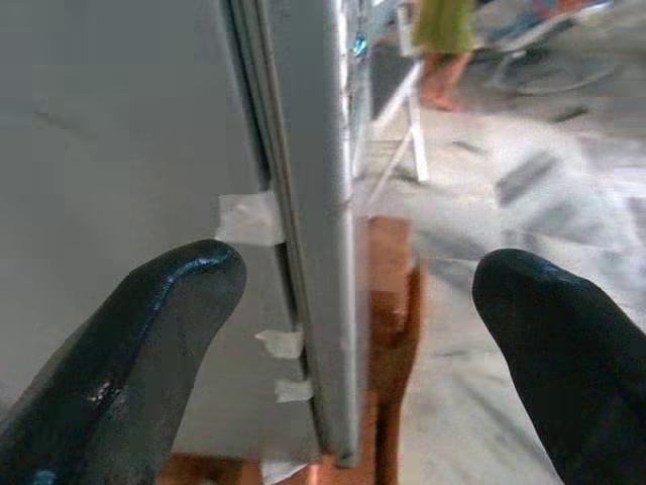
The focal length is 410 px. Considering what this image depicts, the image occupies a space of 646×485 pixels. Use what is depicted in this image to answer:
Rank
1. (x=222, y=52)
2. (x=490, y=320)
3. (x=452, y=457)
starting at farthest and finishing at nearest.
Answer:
(x=452, y=457), (x=222, y=52), (x=490, y=320)

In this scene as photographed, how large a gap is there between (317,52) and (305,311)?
0.16 m

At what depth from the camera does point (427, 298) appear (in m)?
0.99

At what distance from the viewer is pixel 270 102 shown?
0.16m

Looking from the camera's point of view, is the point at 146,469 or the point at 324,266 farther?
the point at 324,266

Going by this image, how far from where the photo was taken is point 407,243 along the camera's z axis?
2.852 ft

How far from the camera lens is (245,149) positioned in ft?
0.57

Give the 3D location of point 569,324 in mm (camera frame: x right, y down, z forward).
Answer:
(41, 14, 69)

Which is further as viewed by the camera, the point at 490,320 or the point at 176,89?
the point at 176,89

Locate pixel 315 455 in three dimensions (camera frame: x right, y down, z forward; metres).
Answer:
(-0.014, 0.269, 0.518)

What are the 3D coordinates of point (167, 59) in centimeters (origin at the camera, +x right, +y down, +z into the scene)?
(-5.7, -6.5, 14.7)

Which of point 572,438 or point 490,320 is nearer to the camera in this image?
point 572,438

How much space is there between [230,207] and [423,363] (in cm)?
78.3

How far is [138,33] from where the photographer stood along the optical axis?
0.14m

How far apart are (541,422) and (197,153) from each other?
156mm

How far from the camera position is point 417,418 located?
31.73 inches

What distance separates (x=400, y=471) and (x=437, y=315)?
1.149ft

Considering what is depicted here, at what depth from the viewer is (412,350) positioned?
0.83 metres

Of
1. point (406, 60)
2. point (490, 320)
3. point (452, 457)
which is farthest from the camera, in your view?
point (406, 60)

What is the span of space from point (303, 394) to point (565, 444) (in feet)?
1.03

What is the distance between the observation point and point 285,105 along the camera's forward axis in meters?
0.16

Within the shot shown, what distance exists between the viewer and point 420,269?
0.96m
